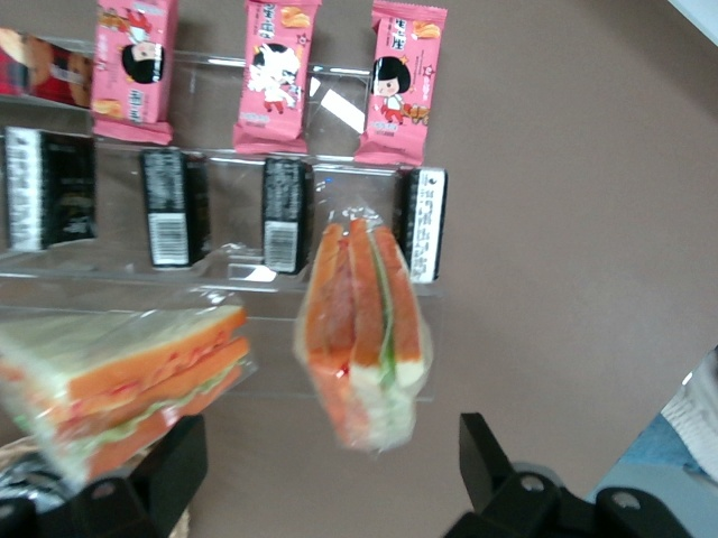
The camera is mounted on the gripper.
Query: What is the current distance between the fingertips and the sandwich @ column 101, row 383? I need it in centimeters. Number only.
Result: 10.4
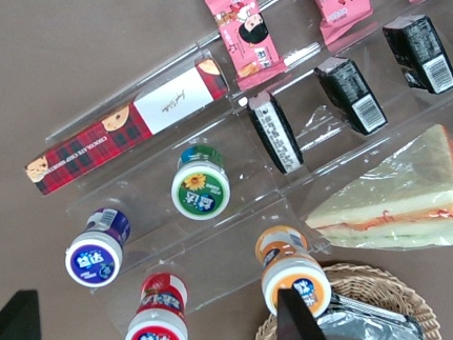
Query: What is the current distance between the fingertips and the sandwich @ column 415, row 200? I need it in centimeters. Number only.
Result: 23.6
